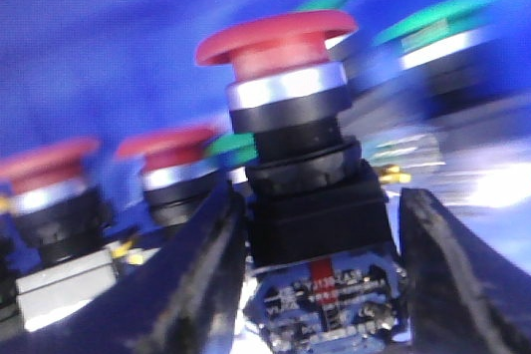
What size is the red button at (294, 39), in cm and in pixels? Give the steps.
Actual span ≈ 4.0 cm
Edges: (197, 63), (356, 25)
Apparent span = √((356 - 197)² + (63 - 25)²) = 163 px
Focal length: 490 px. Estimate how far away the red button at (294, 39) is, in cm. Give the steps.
Distance = focal length × actual span / apparent span = 490 × 4.0 / 163 = 12.0 cm
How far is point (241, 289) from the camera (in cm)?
10.6
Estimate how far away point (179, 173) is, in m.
0.20
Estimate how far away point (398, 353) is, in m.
0.11
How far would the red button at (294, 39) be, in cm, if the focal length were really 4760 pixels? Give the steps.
Distance = focal length × actual span / apparent span = 4760 × 4.0 / 163 = 116.8 cm
